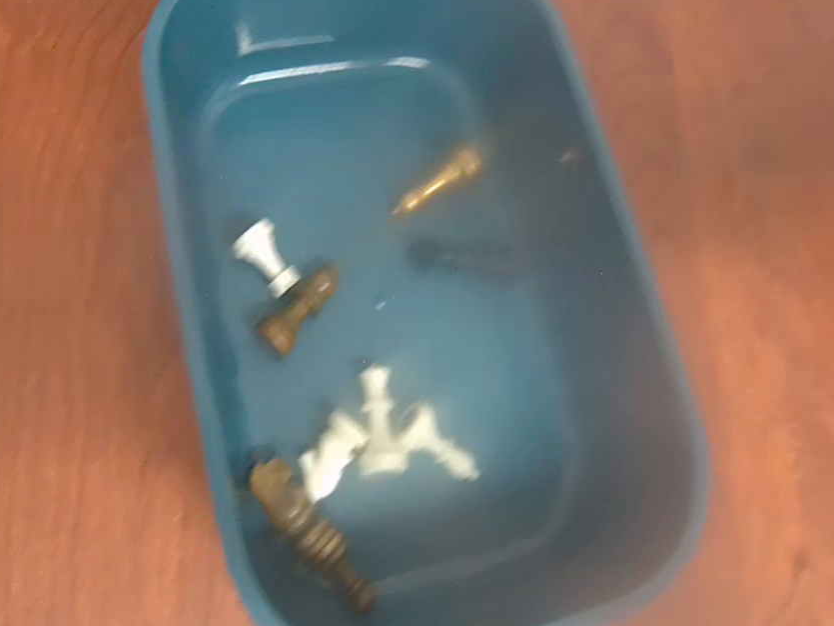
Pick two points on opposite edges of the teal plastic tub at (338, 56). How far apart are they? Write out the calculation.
Real size ≈ 16.7 cm
Edges: (188, 361), (632, 222)
Size in pixels = sqrt((632 - 188)^2 + (361 - 222)^2) = 465 px
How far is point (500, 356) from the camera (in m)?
0.29
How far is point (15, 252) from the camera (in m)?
0.28
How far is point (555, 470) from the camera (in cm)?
27.8
